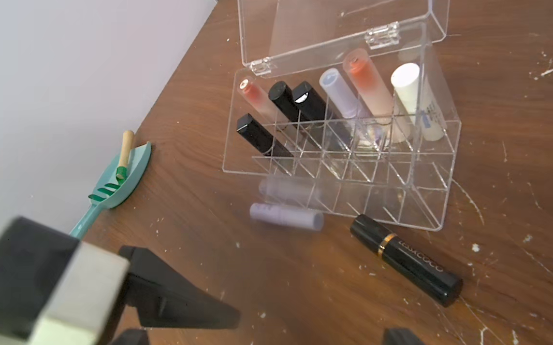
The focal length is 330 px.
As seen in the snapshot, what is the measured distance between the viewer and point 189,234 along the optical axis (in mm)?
417

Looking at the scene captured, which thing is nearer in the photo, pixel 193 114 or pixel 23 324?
pixel 23 324

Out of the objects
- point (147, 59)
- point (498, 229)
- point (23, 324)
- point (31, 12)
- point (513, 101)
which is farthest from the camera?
point (147, 59)

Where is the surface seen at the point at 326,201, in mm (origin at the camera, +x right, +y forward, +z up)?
(46, 315, -26)

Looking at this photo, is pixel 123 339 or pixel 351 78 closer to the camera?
pixel 123 339

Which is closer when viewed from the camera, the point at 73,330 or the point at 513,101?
the point at 73,330

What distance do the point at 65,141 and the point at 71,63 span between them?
0.148 m

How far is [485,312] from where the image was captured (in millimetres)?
213

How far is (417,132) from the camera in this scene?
0.264m

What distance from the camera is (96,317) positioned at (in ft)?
0.382

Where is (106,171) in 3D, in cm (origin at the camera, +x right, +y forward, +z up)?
(-36.2, 66.0, 0.3)

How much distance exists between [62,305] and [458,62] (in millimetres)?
336

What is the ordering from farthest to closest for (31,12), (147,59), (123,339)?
(147,59), (31,12), (123,339)

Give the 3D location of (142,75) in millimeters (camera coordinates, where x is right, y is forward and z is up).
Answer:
(-305, 710, 209)

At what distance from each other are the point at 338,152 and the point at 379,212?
7.3 cm

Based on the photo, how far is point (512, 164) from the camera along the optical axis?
0.242 m

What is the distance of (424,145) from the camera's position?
11.04 inches

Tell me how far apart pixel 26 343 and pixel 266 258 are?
227mm

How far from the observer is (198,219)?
421 millimetres

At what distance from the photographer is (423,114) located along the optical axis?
24.0 cm

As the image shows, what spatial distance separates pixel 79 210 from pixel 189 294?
586 mm

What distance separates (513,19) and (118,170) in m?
0.608

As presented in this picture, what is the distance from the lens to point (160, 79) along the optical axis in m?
0.741
